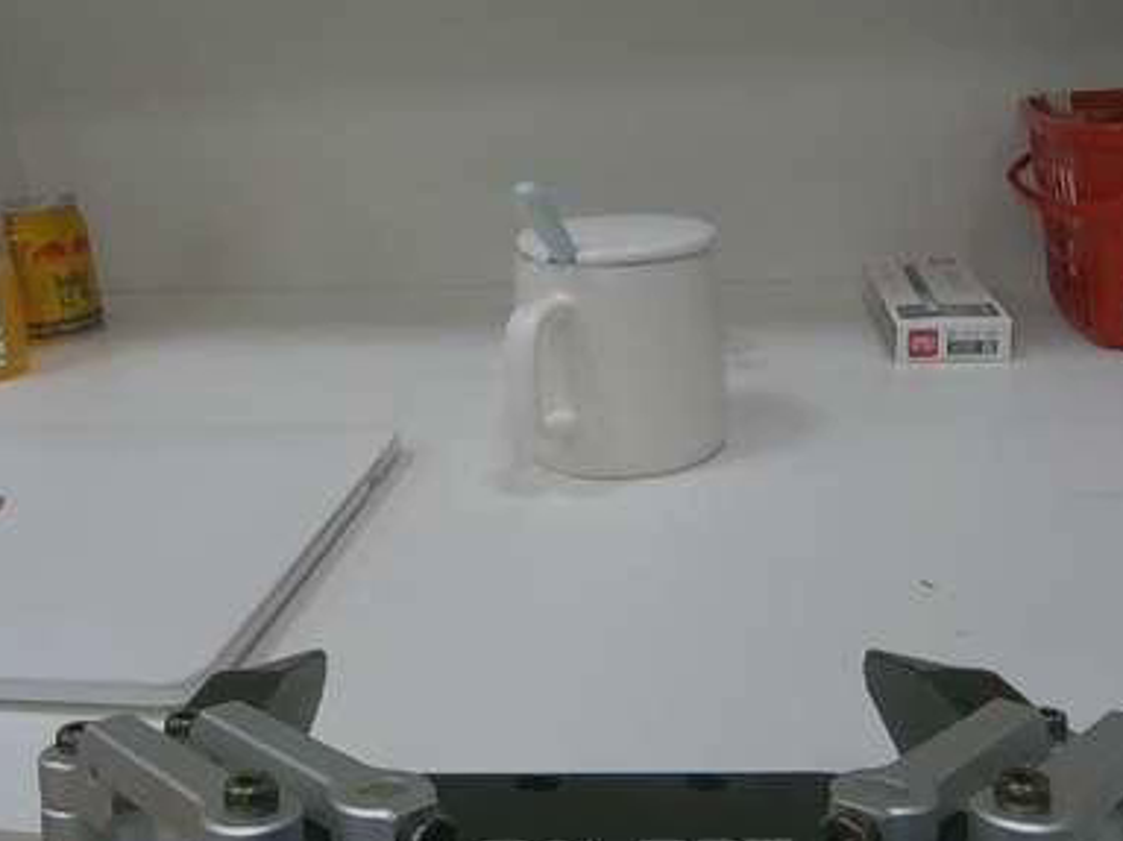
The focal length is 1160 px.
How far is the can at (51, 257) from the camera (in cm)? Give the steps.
Physical size ≈ 8.6 cm
Endpoints: (40, 199), (67, 332)
Size in pixels = √((67 - 40)² + (332 - 199)²) = 136 px
Distance from the camera = focal length × physical size / size in pixels = 1160 × 8.6 / 136 = 73.4 cm
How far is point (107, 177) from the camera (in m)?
0.86
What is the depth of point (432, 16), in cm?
76.9
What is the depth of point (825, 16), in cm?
71.4
